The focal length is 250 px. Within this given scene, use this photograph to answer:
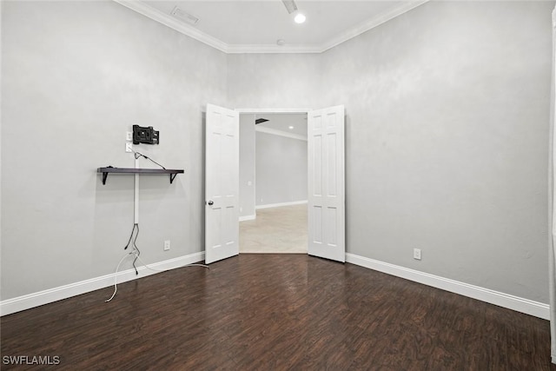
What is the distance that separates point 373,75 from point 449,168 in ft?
5.15

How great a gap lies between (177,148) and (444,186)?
10.7 feet

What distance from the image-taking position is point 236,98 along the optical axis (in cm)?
402

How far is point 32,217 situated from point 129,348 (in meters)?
1.58

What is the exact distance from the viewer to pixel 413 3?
2.97m

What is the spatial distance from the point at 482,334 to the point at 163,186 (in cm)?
353

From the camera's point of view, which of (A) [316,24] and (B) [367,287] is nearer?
(B) [367,287]

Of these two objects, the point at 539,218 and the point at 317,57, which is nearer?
the point at 539,218

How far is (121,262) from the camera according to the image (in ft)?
9.58

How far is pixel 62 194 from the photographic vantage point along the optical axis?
2502mm

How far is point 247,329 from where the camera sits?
80.0 inches

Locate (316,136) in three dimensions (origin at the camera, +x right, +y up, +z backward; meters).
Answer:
(0.59, 0.74, -3.88)

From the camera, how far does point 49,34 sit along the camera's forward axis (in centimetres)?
243

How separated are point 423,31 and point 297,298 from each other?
328 centimetres

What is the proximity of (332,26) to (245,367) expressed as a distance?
3.95 metres

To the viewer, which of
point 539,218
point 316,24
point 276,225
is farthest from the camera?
point 276,225

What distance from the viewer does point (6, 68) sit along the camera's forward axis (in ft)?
7.29

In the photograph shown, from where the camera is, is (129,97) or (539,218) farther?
(129,97)

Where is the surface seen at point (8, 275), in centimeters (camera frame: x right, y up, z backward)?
(-237, -79, -224)

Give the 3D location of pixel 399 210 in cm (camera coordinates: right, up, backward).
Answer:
(150, -31, -315)

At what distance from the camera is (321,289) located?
2.76 m

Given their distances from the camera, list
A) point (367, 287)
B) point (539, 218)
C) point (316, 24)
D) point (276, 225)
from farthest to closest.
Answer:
point (276, 225)
point (316, 24)
point (367, 287)
point (539, 218)

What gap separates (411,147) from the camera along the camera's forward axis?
303cm
